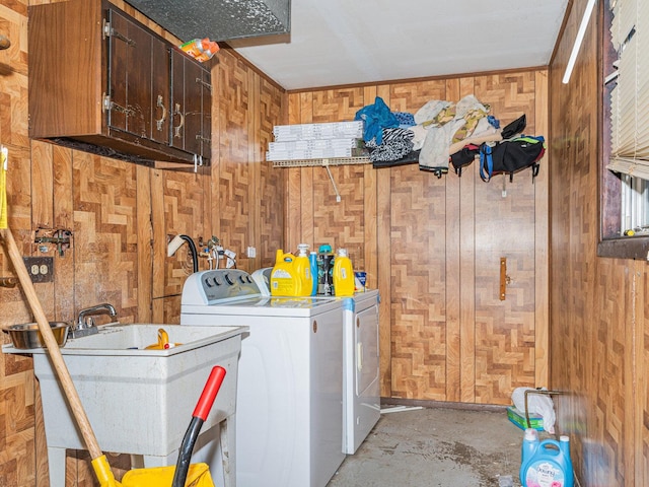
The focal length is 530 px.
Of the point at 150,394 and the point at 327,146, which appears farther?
the point at 327,146

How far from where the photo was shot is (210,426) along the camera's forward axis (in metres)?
2.12

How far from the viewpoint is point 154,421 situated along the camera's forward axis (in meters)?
1.78

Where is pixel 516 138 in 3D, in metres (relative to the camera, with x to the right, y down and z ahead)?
(1.40, -0.76, 3.88)

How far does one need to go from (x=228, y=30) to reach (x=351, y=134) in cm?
147

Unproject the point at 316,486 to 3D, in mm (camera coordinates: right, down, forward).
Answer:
(-39, 1234, 2709)

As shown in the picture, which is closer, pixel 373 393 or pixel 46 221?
pixel 46 221

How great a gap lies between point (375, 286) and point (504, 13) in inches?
87.2

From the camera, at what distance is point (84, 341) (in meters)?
2.12

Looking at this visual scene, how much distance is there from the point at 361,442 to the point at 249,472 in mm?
947

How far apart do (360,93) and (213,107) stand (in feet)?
4.91

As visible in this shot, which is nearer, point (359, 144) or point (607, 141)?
point (607, 141)

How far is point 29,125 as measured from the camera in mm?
2072

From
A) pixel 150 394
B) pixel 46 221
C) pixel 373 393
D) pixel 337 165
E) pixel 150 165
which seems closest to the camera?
pixel 150 394

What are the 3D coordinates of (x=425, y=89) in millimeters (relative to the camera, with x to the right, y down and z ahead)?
(809, -1231, 4273)

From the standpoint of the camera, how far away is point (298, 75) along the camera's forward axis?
422 centimetres

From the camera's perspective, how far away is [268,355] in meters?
2.66

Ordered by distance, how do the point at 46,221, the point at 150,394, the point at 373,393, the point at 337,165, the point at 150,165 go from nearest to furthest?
1. the point at 150,394
2. the point at 46,221
3. the point at 150,165
4. the point at 373,393
5. the point at 337,165

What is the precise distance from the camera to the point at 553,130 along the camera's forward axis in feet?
12.4

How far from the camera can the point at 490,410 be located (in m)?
4.12

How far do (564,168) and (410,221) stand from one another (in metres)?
1.36

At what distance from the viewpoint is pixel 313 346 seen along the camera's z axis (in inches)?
105

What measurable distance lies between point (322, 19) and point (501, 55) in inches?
55.3
